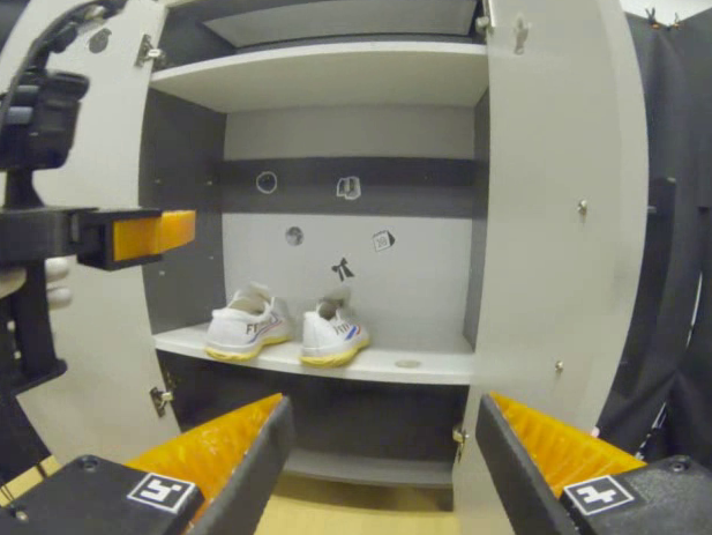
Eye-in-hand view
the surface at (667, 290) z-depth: 77.2 centimetres
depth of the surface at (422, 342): 59.1 centimetres
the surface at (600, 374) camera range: 14.2 centimetres
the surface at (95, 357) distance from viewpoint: 37.1 centimetres
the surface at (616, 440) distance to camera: 86.7 centimetres
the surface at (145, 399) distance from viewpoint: 45.6 centimetres
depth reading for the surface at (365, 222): 67.4 centimetres
